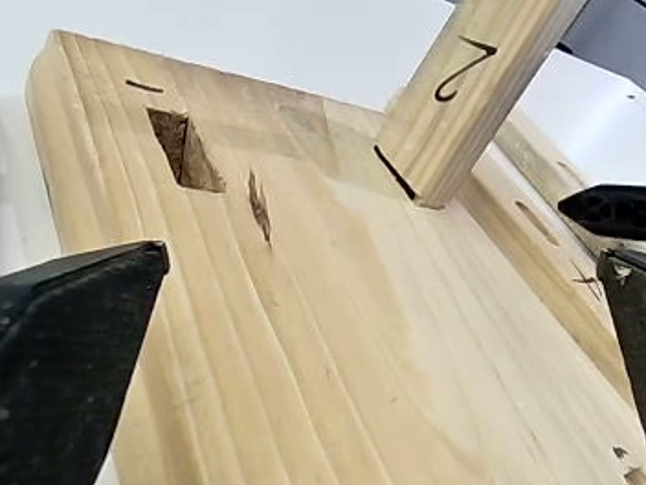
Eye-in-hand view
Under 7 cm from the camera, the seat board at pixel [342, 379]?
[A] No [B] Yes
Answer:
A
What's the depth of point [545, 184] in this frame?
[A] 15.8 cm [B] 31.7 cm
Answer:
B
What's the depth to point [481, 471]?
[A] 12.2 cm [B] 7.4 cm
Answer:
A
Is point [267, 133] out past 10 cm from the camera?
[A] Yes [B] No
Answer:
A
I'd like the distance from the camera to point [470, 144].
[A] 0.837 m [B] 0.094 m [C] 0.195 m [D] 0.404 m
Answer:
C
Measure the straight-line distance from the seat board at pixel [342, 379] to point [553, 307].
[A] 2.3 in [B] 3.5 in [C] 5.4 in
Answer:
C
